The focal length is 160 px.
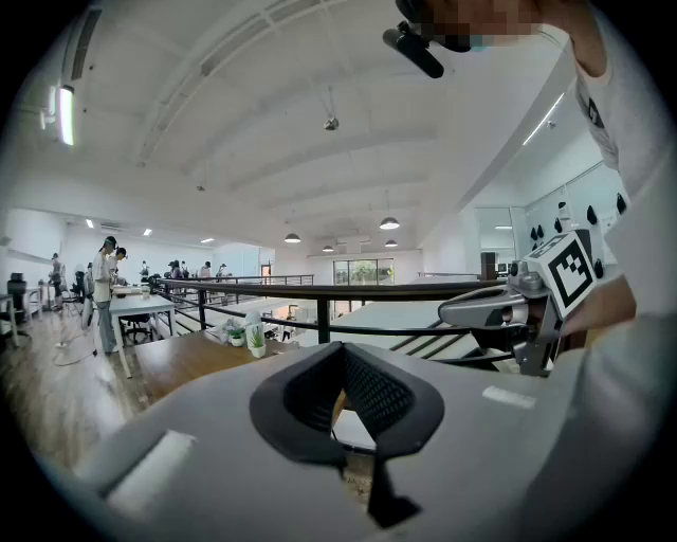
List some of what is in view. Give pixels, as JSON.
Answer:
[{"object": "table", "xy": [189, 360]}]

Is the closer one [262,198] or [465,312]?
[465,312]

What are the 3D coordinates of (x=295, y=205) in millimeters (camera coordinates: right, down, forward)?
(-1367, -1865, 4417)

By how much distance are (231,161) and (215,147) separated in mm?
479

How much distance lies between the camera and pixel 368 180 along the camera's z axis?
359.3 centimetres

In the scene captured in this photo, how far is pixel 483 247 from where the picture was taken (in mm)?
2523

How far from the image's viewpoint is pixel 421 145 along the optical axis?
2458 mm

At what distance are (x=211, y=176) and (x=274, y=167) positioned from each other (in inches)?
60.23

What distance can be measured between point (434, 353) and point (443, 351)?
15.4cm

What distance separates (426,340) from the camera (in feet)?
7.597

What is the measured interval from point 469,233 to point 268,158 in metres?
4.380

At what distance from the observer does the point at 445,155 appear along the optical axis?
2.475 meters

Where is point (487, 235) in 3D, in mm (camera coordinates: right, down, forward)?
(2844, -673, 2504)

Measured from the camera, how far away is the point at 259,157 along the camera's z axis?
105.20 inches

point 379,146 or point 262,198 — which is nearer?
point 379,146

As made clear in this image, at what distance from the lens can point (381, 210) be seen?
14.899 feet

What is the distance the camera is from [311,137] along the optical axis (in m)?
2.380

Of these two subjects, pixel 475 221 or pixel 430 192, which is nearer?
pixel 475 221
